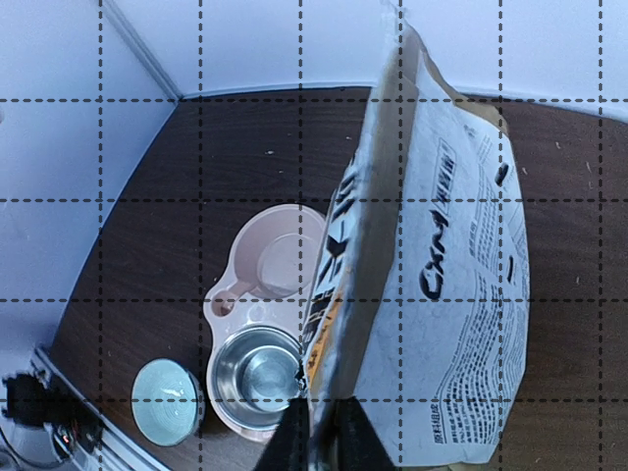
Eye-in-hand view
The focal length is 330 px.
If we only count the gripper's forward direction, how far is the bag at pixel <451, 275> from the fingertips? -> 6.1 cm
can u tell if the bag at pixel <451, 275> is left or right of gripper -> right
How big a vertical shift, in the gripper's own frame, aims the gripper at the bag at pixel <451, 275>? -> up by 1.2 cm
